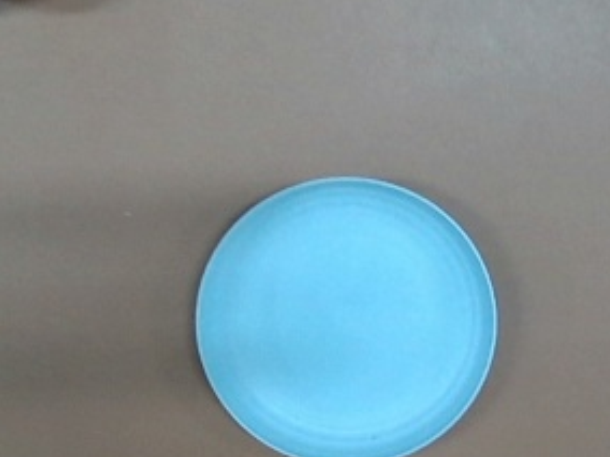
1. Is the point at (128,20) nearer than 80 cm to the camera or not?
yes
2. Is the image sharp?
No, the image looks somewhat soft and grainy.
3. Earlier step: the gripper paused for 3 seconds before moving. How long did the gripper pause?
The gripper paused for 3 seconds.
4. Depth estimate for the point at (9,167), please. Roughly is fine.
57 cm
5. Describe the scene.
A round, light blue plate lies on a plain brownish-grey surface, with its bottom edge slightly cut off by the frame. A small part of something dark shows at the top left corner.
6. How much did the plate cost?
Can't tell from the photo.
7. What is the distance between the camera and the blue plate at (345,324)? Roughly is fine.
57 cm
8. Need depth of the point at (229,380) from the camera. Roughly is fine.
57 cm
